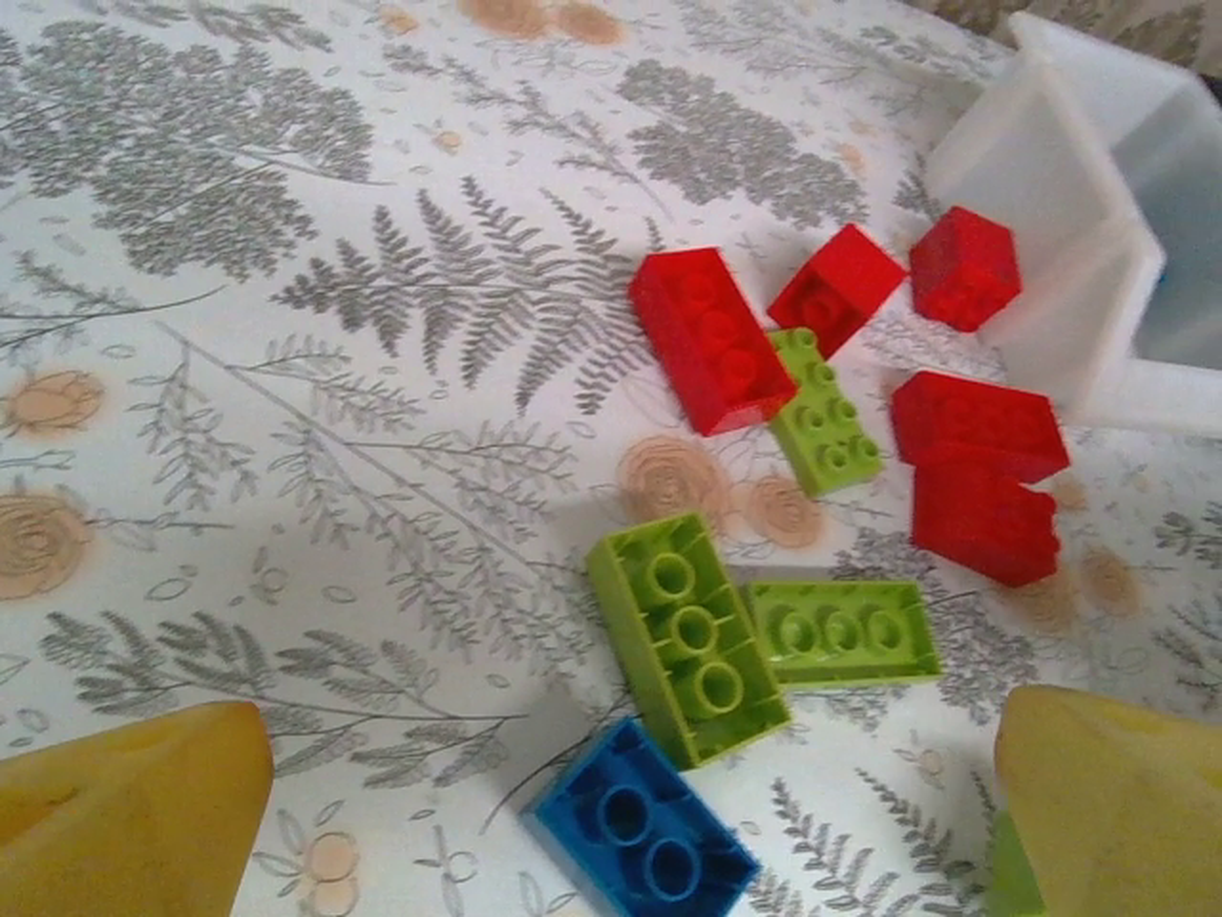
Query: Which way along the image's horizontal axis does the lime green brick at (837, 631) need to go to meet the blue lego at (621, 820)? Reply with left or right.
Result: Left
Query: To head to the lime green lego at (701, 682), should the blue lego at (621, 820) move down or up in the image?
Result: Up
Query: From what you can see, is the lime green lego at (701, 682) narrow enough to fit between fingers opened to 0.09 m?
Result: Yes
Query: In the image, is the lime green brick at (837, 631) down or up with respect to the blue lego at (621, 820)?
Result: Up
